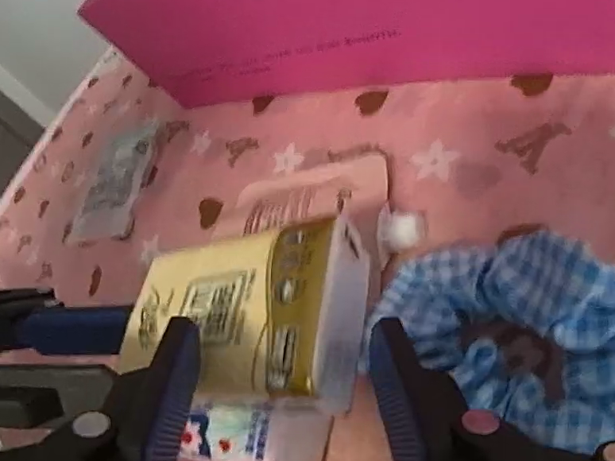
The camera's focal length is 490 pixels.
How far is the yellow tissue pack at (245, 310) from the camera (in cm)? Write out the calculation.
Real span: about 4.5 cm
Endpoints: (237, 403), (252, 234)
Span in the image = sqrt((252 - 237)^2 + (403 - 234)^2) = 170 px
Distance from the camera = focal length * real span / span in the image = 490 * 4.5 / 170 = 13.0 cm
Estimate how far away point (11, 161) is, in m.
1.31
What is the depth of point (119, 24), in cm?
26.8
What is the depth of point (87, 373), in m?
0.13
